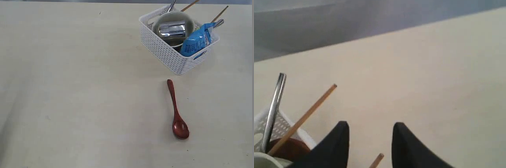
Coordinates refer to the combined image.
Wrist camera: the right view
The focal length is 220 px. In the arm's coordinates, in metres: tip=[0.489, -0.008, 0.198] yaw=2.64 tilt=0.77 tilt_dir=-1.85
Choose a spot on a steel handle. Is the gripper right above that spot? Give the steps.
Steel handle: at (274, 107)
Going straight down, the gripper lands at: (393, 161)
Error right in the picture ≈ -0.147 m
Error up in the picture ≈ 0.062 m
Picture right, in the arm's axes = (cos(yaw), sin(yaw)) = (cos(2.64), sin(2.64)) = (-0.877, 0.481)
Picture up, in the arm's axes = (-sin(yaw), cos(yaw)) = (-0.481, -0.877)
Move = error right × picture right + error up × picture up = -0.147 × (-0.877, 0.481) + 0.062 × (-0.481, -0.877) = (0.099, -0.125) m
New position = tip + move = (0.489, -0.008) + (0.099, -0.125) = (0.588, -0.133) m
Distance to move = √(0.099² + (-0.125)²) = 0.159 m
Lined up (within 0.02 m)? 0.159 ≥ 0.02, so no
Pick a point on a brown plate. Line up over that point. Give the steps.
Brown plate: at (291, 146)
Going straight down, the gripper lands at: (393, 161)
Error right in the picture ≈ -0.127 m
Error up in the picture ≈ 0.015 m
Picture right, in the arm's axes = (cos(yaw), sin(yaw)) = (cos(2.64), sin(2.64)) = (-0.877, 0.481)
Picture up, in the arm's axes = (-sin(yaw), cos(yaw)) = (-0.481, -0.877)
Move = error right × picture right + error up × picture up = -0.127 × (-0.877, 0.481) + 0.015 × (-0.481, -0.877) = (0.104, -0.074) m
New position = tip + move = (0.489, -0.008) + (0.104, -0.074) = (0.593, -0.082) m
Distance to move = √(0.104² + (-0.074)²) = 0.128 m
Lined up already (within 0.02 m)? 0.128 ≥ 0.02, so no
